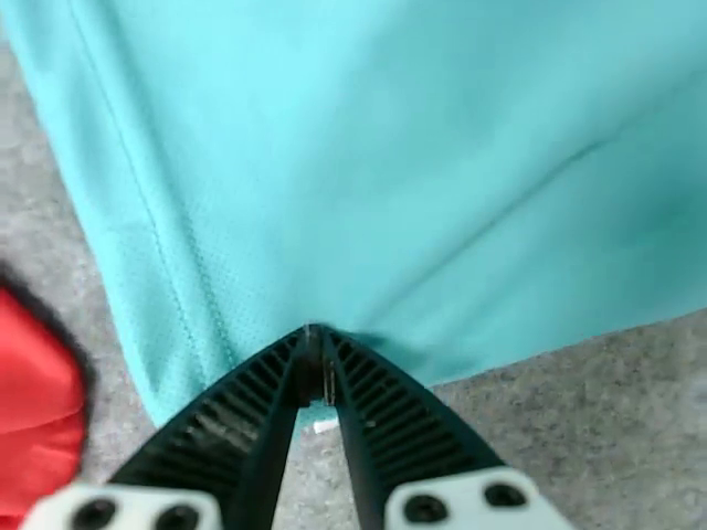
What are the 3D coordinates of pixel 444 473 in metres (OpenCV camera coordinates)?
(0.017, 0.034, 0.081)

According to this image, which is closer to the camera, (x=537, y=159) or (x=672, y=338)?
(x=537, y=159)

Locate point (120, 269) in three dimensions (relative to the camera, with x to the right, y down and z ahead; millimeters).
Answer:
(-54, 3, 124)

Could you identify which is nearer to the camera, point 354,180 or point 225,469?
point 225,469

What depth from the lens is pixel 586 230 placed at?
4.87 inches

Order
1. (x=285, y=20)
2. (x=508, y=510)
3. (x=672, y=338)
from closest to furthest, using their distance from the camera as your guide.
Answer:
(x=508, y=510) < (x=285, y=20) < (x=672, y=338)

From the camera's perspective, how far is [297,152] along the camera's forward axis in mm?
118

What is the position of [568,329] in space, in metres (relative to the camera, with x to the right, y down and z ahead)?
(0.057, 0.018, 0.126)

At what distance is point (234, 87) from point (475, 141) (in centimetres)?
5.7

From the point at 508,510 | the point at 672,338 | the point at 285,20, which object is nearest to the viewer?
the point at 508,510

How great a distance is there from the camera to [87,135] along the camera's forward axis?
11.6cm

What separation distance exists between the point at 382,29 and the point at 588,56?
46mm

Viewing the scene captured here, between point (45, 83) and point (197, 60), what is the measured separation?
3.4 centimetres

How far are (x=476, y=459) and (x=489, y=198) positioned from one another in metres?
0.062

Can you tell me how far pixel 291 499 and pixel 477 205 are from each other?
0.352 feet

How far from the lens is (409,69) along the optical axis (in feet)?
0.378

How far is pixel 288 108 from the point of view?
117 mm

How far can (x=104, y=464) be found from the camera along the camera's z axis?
0.503 ft

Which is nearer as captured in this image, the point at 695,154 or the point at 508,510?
the point at 508,510

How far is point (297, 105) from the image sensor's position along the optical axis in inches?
4.58

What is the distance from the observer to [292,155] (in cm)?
11.8

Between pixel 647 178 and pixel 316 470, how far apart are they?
12.2cm

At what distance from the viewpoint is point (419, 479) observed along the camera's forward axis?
80mm
